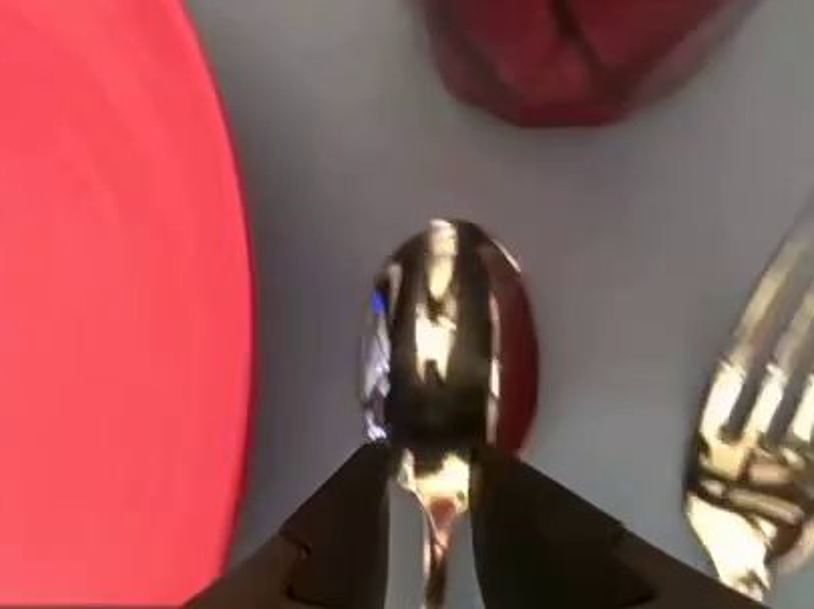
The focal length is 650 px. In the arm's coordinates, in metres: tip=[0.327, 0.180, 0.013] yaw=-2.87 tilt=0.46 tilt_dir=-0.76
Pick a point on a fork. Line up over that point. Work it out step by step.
Fork: pixel (796, 380)
Spot straight below the gripper: (447, 466)
Error right in the image ≈ 0.063 m
Error up in the image ≈ 0.016 m
Image right, in the arm's axes = (cos(yaw), sin(yaw)) = (cos(-2.87), sin(-2.87)) = (-0.963, -0.268)
Image up, in the arm's axes = (-sin(yaw), cos(yaw)) = (0.268, -0.963)
Move = error right × image right + error up × image up = 0.063 × (-0.963, -0.268) + 0.016 × (0.268, -0.963) = (-0.056, -0.032) m
Goal = tip + move = (0.327, 0.180) + (-0.056, -0.032) = (0.271, 0.148) m
Length of the move = √((-0.056)² + (-0.032)²) = 0.064 m
Already lined up (within 0.02 m)? 0.064 ≥ 0.02, so no
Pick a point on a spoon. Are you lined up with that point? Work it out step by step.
Spoon: pixel (441, 328)
Spot straight below the gripper: (447, 466)
Error right in the image ≈ -0.001 m
Error up in the image ≈ 0.025 m
Image right, in the arm's axes = (cos(yaw), sin(yaw)) = (cos(-2.87), sin(-2.87)) = (-0.963, -0.268)
Image up, in the arm's axes = (-sin(yaw), cos(yaw)) = (0.268, -0.963)
Move = error right × image right + error up × image up = -0.001 × (-0.963, -0.268) + 0.025 × (0.268, -0.963) = (0.008, -0.024) m
Goal = tip + move = (0.327, 0.180) + (0.008, -0.024) = (0.335, 0.156) m
Length of the move = √(0.008² + (-0.024)²) = 0.025 m
Lined up (within 0.02 m)? 0.025 ≥ 0.02, so no
